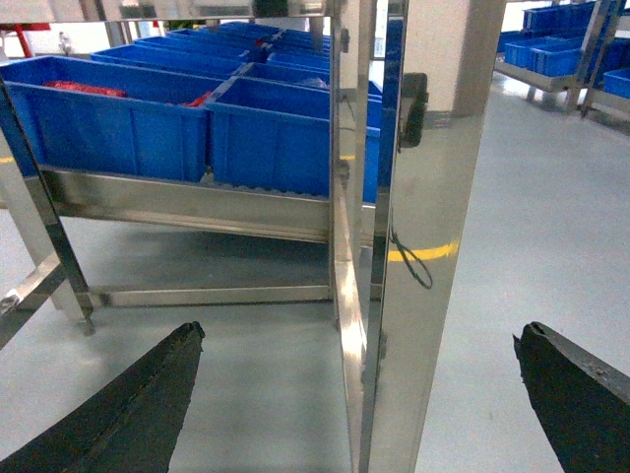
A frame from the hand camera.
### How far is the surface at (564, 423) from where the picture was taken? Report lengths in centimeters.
Approximately 8.2 centimeters.

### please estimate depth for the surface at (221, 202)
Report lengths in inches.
The camera is 33.1 inches from the surface at (221, 202).

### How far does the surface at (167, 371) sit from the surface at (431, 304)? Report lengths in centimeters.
Approximately 16.7 centimeters.

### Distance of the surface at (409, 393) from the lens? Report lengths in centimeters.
That's 26.2 centimeters.

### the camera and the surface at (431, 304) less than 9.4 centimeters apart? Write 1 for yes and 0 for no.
0

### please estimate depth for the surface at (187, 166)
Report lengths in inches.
Around 33.5 inches.

